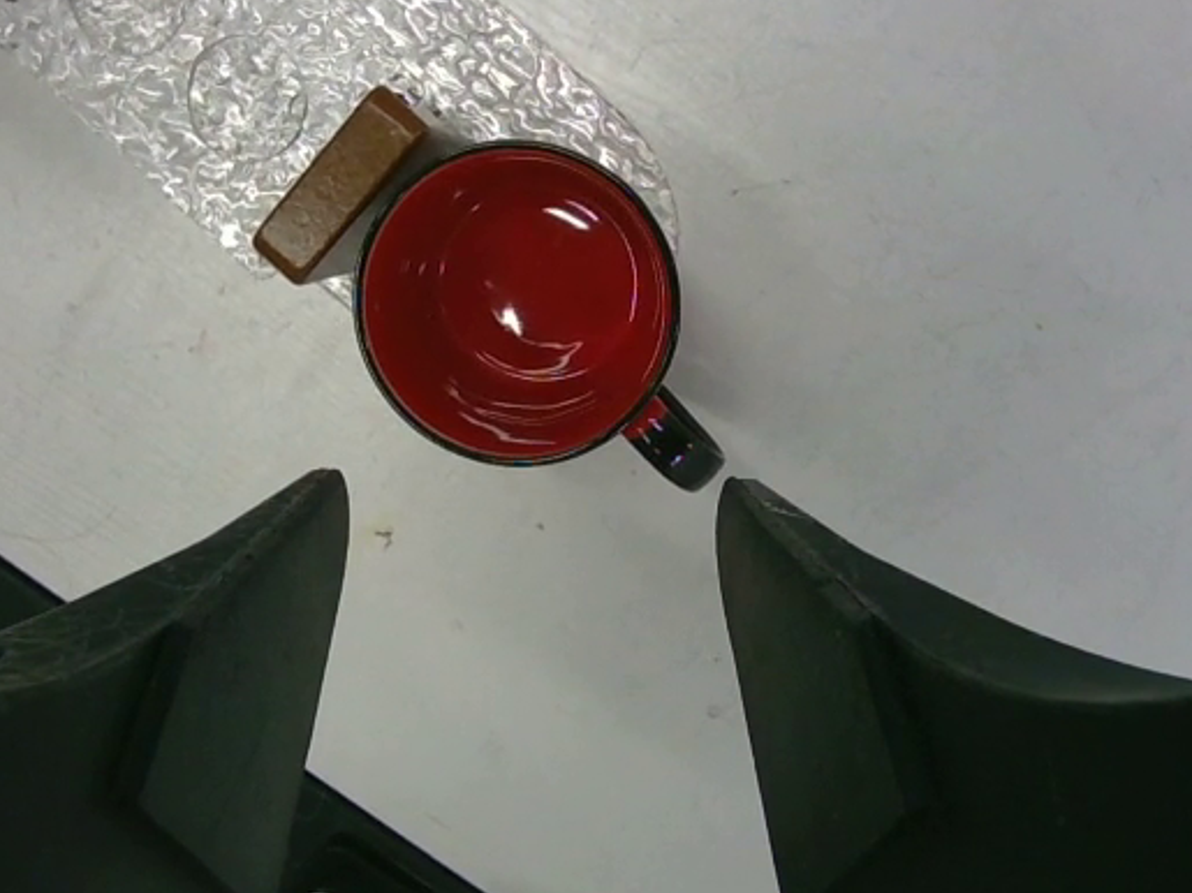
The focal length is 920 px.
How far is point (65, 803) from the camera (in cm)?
6.3
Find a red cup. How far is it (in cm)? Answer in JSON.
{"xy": [517, 283], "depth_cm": 32.5}
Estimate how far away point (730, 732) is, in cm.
36.0
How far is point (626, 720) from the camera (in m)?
0.36
